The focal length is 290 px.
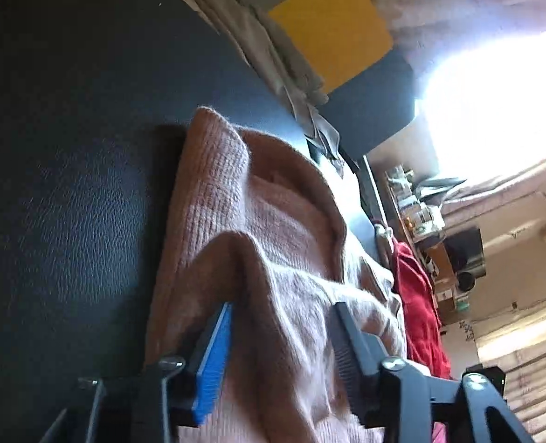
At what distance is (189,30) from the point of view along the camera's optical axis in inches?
10.38

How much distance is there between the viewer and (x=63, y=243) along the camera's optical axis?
98 mm

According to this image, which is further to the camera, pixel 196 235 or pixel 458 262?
pixel 458 262

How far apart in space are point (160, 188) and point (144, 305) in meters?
0.070

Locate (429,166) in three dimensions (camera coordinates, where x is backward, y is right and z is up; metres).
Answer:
(-1.603, 0.991, 0.360)

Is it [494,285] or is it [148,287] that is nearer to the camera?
[148,287]

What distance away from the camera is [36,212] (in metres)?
0.090

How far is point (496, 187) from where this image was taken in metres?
1.454

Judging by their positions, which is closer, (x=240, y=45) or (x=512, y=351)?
(x=240, y=45)

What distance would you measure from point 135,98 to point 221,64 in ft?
0.557

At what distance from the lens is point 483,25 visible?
70.2cm

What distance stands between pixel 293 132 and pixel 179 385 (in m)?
0.388

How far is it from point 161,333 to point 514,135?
2.006 metres

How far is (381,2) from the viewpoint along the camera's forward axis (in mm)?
753

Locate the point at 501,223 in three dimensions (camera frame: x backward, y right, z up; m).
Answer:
(-2.111, 2.201, -0.006)

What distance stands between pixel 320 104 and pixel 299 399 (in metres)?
0.912

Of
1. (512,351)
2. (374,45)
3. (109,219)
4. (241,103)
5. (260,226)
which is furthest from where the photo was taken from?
(512,351)

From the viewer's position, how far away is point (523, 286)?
2.266 metres

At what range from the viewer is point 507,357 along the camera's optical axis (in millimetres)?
2167

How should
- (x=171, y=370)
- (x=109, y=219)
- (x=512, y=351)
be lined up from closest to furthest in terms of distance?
(x=171, y=370)
(x=109, y=219)
(x=512, y=351)

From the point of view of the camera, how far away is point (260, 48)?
60.7cm

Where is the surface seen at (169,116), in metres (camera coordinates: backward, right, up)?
(-0.189, -0.076, 0.077)
